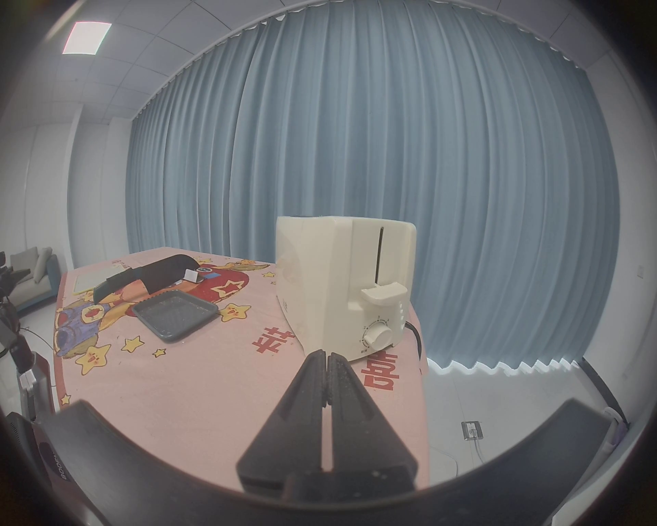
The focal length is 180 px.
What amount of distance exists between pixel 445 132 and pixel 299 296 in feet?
3.515

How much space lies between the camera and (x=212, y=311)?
24.8cm

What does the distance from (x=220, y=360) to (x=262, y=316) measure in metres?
0.107

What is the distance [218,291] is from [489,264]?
1179 millimetres

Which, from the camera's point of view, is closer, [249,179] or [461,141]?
[461,141]

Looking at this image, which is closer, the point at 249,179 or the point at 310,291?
the point at 310,291

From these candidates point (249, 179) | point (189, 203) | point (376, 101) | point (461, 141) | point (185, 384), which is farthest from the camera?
point (189, 203)

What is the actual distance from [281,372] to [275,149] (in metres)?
1.247

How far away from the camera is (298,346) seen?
0.700ft

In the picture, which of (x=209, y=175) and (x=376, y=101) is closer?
(x=376, y=101)

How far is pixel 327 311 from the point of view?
15.5 centimetres

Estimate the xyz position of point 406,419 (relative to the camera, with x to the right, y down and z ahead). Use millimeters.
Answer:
(69, 139, 117)

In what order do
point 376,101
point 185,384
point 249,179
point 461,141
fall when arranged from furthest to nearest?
point 249,179 > point 376,101 > point 461,141 > point 185,384

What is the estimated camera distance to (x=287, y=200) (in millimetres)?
1025

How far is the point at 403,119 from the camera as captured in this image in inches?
28.89

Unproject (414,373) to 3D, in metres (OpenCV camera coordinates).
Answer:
(0.098, 0.126, 0.170)

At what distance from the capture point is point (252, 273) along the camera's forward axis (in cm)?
46.7

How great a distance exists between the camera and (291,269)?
8.49 inches

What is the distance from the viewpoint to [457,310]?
885 mm

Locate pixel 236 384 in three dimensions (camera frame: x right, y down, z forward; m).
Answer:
(-0.092, 0.122, 0.145)

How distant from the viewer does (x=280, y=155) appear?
973 millimetres

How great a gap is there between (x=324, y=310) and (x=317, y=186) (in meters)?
0.920

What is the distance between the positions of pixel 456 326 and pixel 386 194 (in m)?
0.888
